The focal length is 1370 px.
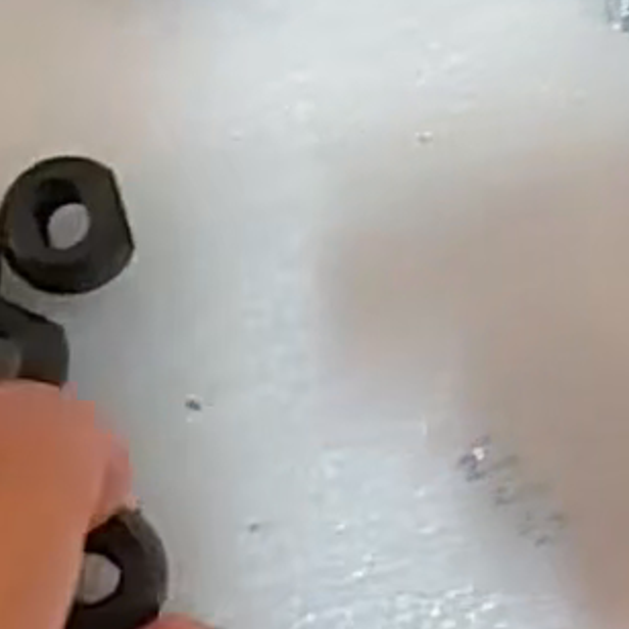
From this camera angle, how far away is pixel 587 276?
184 millimetres

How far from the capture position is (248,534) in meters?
0.18

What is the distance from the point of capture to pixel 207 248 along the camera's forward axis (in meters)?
0.19

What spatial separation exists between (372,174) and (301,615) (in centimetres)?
6.0

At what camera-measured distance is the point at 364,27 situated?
0.20m

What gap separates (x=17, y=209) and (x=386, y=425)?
0.184ft

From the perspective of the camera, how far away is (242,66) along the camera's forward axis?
0.19 meters

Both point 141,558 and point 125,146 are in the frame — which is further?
point 125,146

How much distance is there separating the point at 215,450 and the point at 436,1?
0.232ft

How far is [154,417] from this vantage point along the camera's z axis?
18.5 centimetres

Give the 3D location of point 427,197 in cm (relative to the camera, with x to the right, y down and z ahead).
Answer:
(1.6, -1.6, 18.9)

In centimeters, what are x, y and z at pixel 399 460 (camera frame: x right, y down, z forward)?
(1.1, 1.9, 18.4)

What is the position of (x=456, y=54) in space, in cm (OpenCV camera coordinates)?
(2.0, -3.7, 19.3)

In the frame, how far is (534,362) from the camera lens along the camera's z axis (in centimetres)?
18.3

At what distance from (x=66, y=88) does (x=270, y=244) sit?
1.47 inches

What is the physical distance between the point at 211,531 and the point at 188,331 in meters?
0.03

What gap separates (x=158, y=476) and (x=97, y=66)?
0.193 ft

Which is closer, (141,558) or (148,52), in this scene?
(141,558)

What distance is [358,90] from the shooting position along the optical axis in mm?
193

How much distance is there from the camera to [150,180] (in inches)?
7.50
